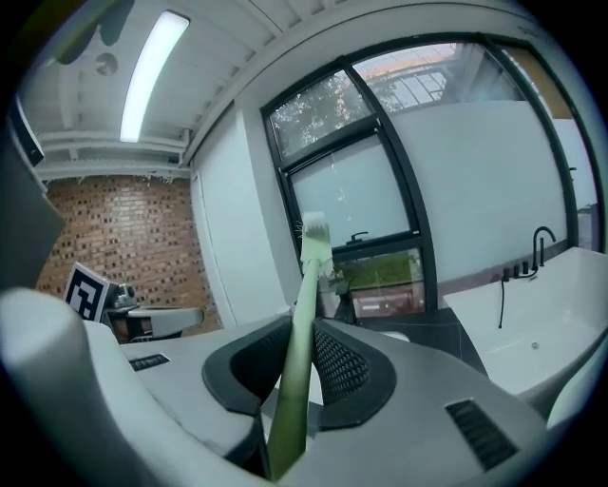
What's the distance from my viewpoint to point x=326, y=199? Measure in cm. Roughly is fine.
131
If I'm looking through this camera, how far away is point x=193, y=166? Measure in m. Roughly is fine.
2.03
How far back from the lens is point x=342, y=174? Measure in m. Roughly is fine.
1.21
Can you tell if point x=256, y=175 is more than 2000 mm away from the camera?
no
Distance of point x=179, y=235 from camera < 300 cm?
yes
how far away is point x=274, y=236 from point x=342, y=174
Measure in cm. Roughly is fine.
83
